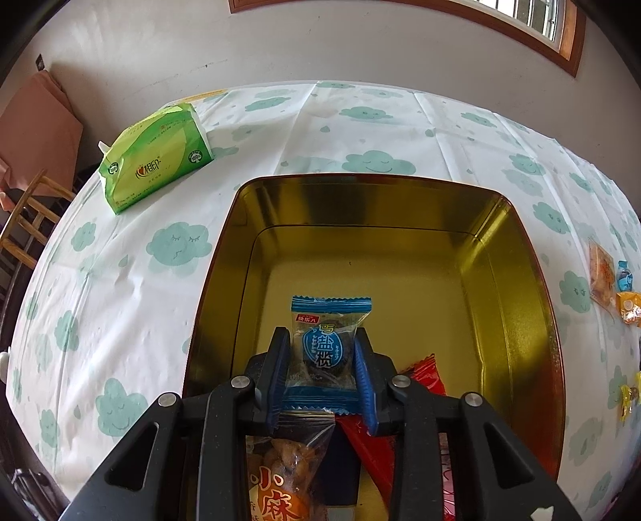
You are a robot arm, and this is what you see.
| point (x=449, y=280) observed depth | 6.1 in |
| camera proximity point (x=506, y=324) vs point (x=459, y=127) | point (x=506, y=324) |
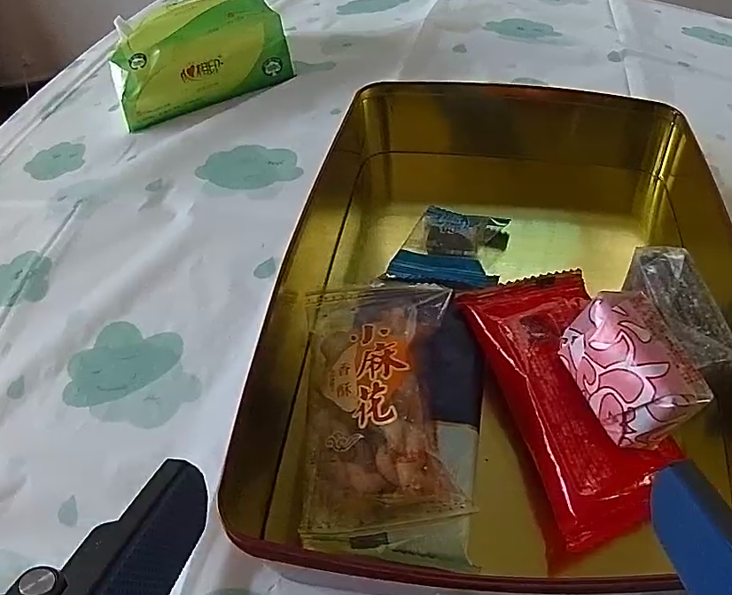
| point (x=466, y=346) observed depth | 8.2 in |
| camera proximity point (x=662, y=424) vs point (x=51, y=196) | point (x=662, y=424) |
